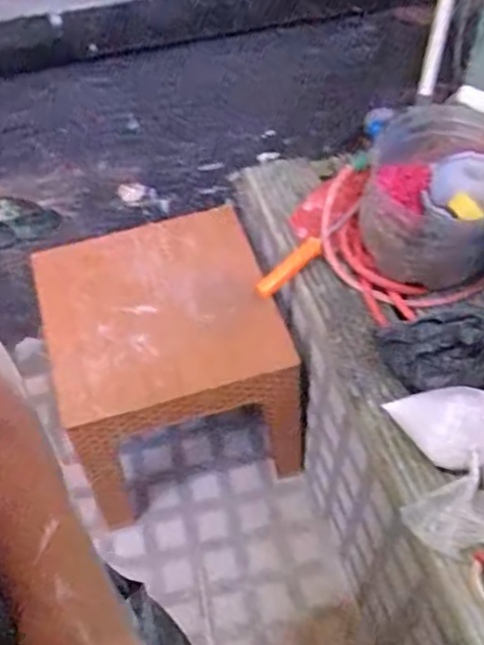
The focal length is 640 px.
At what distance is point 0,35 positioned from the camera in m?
1.075

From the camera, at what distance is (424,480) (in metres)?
0.948

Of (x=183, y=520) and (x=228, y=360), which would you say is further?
(x=183, y=520)

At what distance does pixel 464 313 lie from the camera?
0.924 metres

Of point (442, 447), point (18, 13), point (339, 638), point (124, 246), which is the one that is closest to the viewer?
point (442, 447)

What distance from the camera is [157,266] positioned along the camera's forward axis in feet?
4.405

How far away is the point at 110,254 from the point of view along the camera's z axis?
54.31 inches

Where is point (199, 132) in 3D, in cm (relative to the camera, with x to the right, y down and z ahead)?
(-8.5, -36.8, 131.3)

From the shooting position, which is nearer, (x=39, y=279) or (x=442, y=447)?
(x=442, y=447)

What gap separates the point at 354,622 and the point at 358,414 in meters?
0.514

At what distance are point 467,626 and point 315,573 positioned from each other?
0.557m

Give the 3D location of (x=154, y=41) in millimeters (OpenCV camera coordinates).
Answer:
(-143, -451, 1106)

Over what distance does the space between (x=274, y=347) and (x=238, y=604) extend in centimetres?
60.6

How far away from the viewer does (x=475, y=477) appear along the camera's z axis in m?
0.860

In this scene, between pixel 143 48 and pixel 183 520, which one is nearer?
pixel 143 48

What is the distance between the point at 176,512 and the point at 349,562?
0.433 meters

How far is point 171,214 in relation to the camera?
143.5 cm

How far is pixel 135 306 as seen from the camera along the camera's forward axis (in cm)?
127.3

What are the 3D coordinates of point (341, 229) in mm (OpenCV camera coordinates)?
(181, -165, 1201)

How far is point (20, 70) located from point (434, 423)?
2.822 feet

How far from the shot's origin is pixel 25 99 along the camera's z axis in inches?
44.46

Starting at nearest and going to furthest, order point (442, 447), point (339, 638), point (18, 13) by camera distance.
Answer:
point (442, 447), point (18, 13), point (339, 638)

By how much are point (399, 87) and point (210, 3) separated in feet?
1.448
